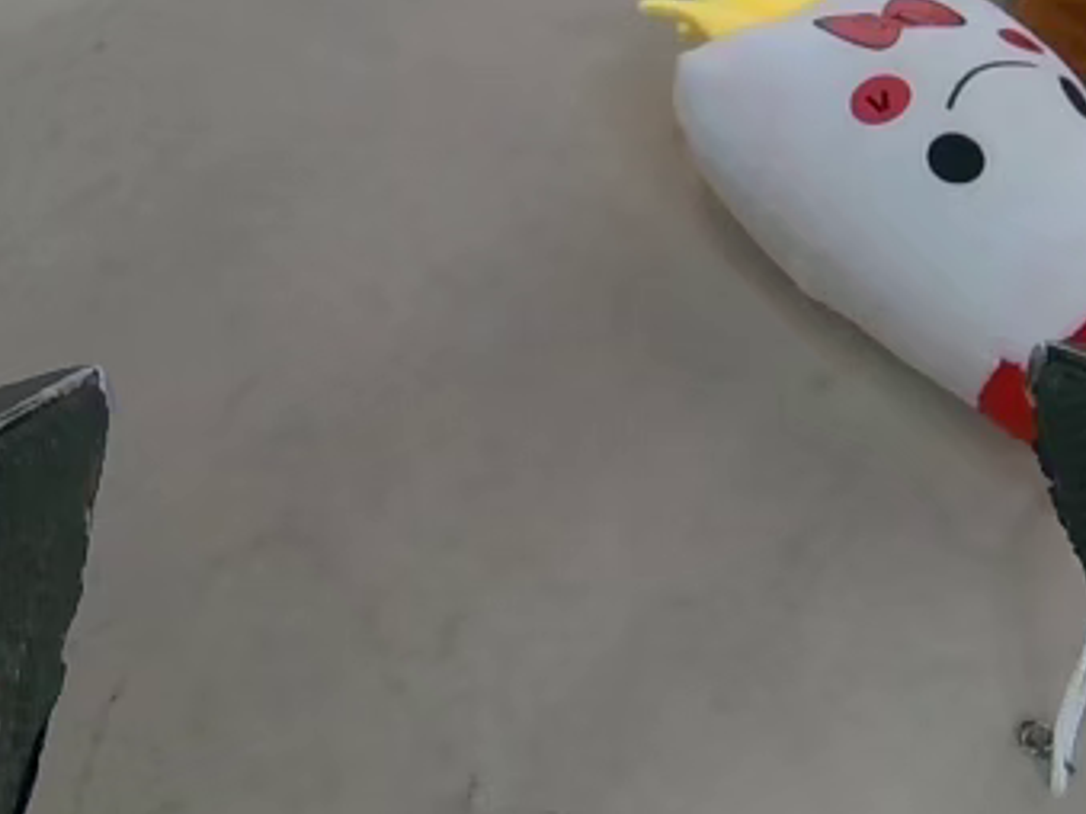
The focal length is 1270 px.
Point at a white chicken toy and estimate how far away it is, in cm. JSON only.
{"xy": [892, 132], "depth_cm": 20.4}
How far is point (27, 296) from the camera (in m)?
0.210
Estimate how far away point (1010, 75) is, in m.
0.206
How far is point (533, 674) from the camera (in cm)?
18.6
